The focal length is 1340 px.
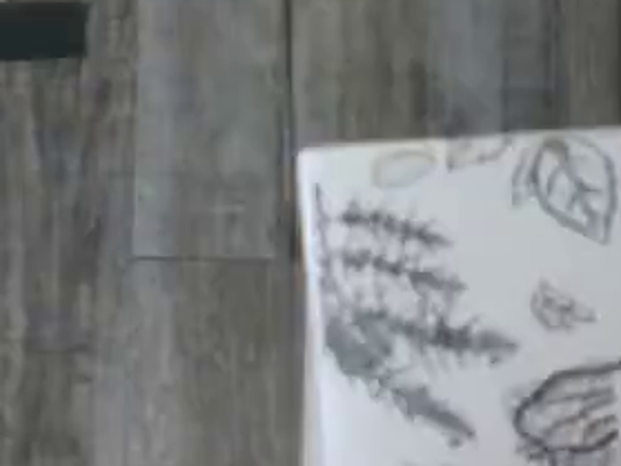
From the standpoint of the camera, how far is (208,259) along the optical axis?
0.411 meters

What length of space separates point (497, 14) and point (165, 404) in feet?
0.519

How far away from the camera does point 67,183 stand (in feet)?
1.355

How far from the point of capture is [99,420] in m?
0.408

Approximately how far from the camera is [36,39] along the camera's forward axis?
0.417 metres

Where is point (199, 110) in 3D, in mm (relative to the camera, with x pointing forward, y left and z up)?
(415, 35, 38)

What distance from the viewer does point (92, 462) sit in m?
0.407

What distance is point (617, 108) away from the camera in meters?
0.417

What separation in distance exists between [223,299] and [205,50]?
78 millimetres

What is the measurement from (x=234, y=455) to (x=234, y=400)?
0.054 feet

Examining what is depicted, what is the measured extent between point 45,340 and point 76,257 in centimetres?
2.6

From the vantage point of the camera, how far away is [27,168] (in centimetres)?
41.4

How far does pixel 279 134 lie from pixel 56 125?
69mm

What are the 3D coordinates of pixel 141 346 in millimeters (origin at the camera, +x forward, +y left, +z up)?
(409, 51, -34)

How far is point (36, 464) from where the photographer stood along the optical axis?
40.7 centimetres

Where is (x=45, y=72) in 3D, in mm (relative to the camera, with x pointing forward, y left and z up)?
(416, 83, 50)

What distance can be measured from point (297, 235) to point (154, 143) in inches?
2.07

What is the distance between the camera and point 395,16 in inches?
16.46
